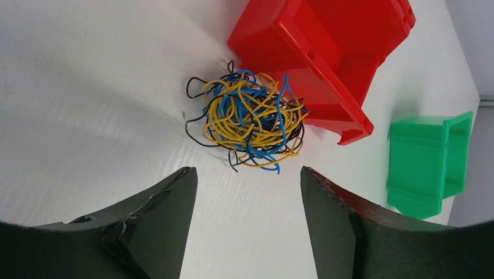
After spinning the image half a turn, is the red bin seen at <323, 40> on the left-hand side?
Yes
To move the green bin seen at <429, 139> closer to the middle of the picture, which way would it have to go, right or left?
Left
